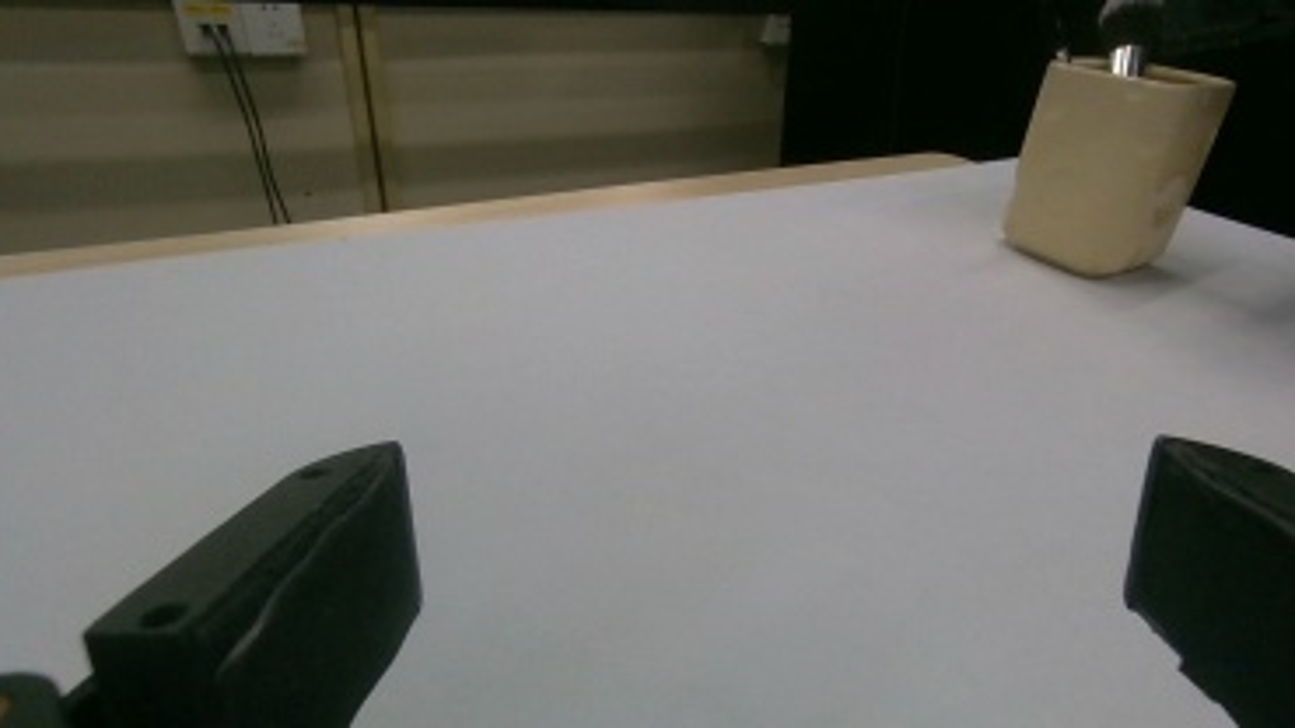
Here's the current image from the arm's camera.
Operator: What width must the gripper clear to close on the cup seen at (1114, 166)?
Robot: Close to 9.9 cm.
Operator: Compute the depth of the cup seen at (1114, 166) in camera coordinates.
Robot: The camera is 41.4 cm from the cup seen at (1114, 166).
